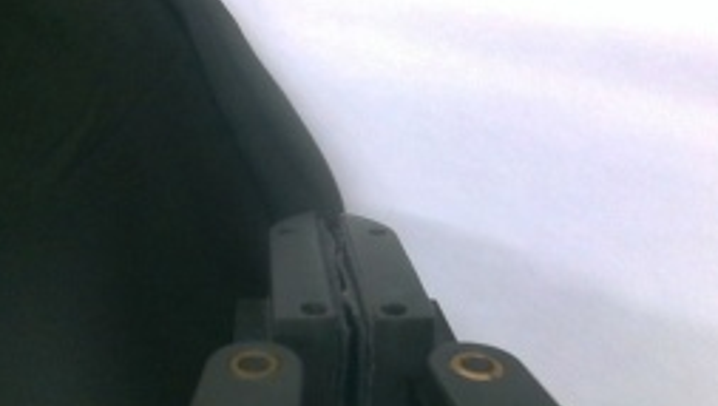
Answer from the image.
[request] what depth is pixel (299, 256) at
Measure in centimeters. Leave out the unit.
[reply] 9
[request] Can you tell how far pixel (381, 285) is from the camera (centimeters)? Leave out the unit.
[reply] 8
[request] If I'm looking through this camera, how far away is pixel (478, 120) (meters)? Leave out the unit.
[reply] 0.15
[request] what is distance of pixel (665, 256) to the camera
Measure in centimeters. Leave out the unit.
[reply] 13
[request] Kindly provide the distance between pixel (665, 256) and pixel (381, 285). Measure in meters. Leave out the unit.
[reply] 0.08
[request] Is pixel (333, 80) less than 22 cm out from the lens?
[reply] Yes
